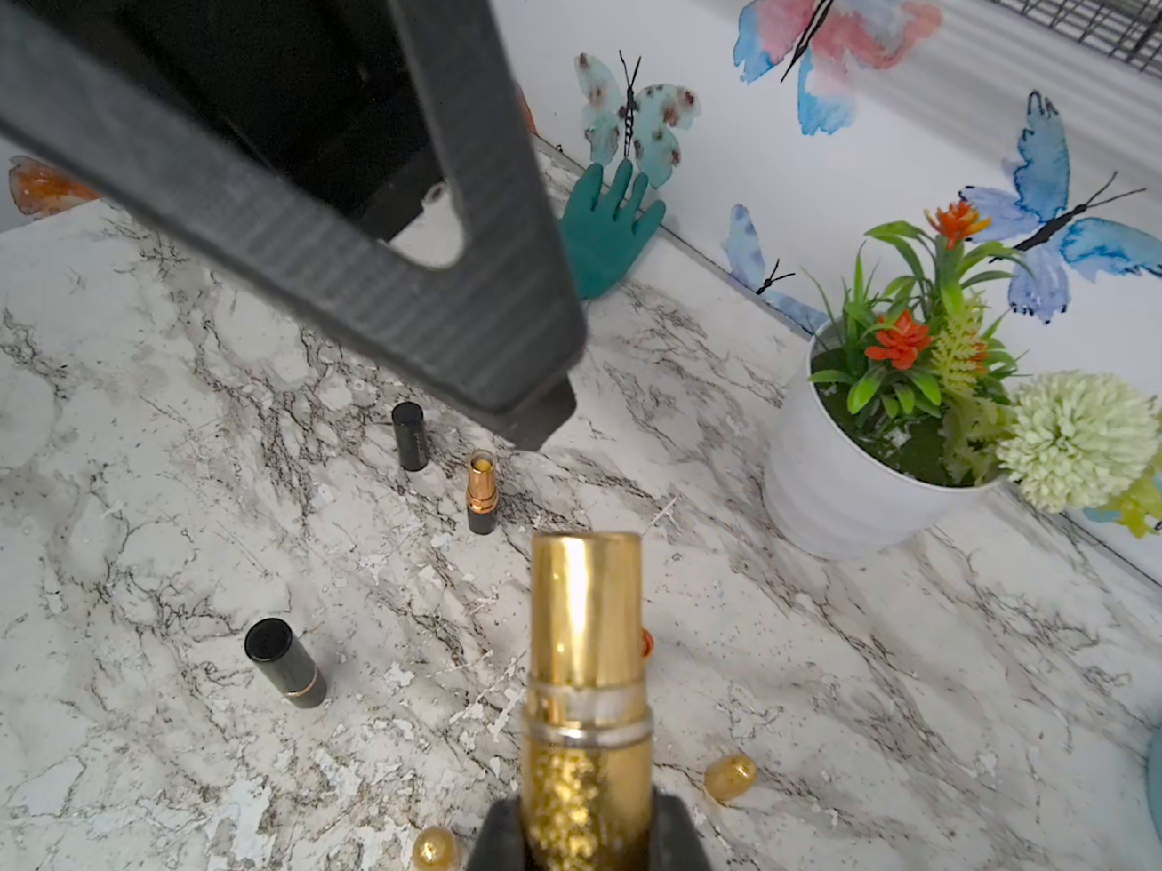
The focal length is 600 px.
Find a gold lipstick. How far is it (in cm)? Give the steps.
Position in the image: (587, 703)
Opposite edges: (522, 769), (650, 771)
Size in the image = √((650 − 522)² + (771 − 769)²) = 128 px
Actual size ≈ 1.8 cm
Distance from the camera = focal length × actual size / size in the image = 600 × 1.8 / 128 = 8.4 cm
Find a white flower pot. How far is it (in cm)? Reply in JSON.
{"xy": [847, 507], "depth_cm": 34.7}
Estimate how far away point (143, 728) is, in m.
0.306
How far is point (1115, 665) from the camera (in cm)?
40.8
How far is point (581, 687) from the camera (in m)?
0.079
